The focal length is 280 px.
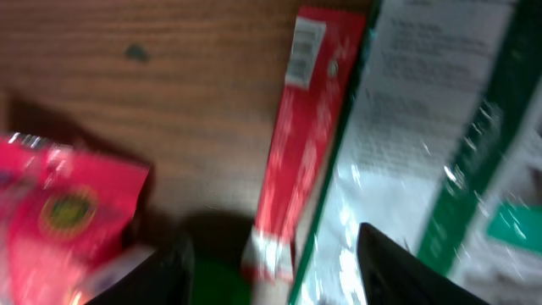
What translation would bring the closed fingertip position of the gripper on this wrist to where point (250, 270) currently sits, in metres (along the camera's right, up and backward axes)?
(-0.011, -0.036, -0.067)

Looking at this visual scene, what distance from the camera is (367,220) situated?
14.2cm

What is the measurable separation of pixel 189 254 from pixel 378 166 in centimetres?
9.7

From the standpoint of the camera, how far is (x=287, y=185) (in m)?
0.147

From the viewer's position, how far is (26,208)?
0.515 ft

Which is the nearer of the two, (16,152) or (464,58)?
(464,58)

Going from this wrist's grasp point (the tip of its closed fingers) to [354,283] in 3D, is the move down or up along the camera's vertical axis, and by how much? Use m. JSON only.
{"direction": "down", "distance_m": 0.037}

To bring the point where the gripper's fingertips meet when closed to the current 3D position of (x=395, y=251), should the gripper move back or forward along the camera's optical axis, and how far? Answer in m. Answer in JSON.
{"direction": "back", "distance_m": 0.020}

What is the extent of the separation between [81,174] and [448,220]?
0.666 feet

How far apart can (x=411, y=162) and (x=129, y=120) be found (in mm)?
162

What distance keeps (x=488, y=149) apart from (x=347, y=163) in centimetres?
6.2

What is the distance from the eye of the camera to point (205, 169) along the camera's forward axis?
167 mm

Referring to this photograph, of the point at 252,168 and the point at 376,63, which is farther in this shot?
the point at 252,168

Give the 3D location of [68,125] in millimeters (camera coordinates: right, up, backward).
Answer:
(-132, 17, -180)

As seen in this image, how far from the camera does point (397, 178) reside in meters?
0.136

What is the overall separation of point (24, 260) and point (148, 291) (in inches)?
5.86

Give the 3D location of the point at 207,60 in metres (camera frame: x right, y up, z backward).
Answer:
(-0.034, 0.051, -0.155)

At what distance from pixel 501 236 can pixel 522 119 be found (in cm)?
5.4

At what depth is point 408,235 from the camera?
0.138m

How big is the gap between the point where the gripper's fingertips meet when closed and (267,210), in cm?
5.6

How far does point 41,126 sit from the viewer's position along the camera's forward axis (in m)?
0.184

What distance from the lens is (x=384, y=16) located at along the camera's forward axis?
5.26 inches

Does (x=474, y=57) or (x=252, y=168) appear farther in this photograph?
(x=252, y=168)

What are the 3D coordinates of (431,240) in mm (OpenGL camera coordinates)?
(81, -44, -135)

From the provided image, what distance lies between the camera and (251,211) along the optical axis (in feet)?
0.544
